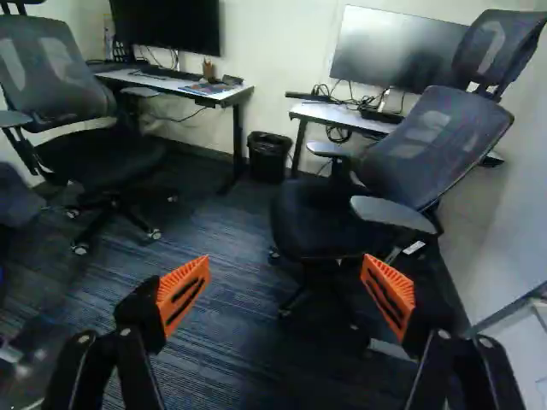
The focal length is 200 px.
Question: 20 in: is the point at (x=447, y=114) farther than that from the camera? (yes/no)
Answer: Yes.

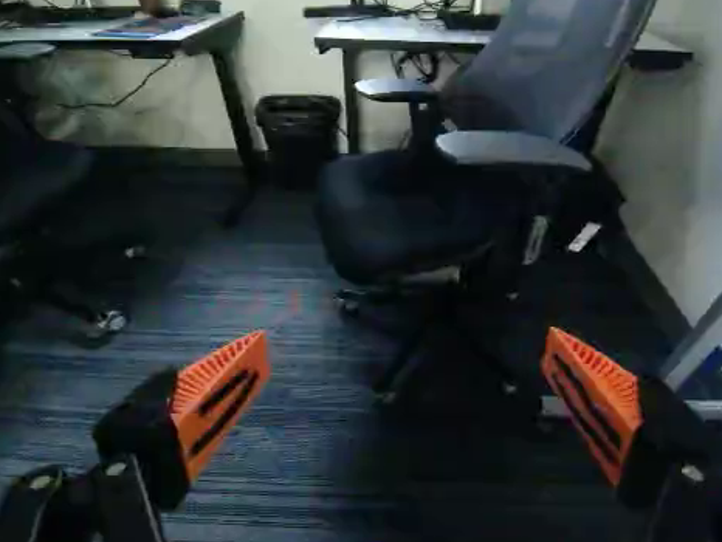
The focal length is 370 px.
Question: 20 in: is the office chair at (x=547, y=41) farther than that from the camera? (yes/no)
Answer: Yes.

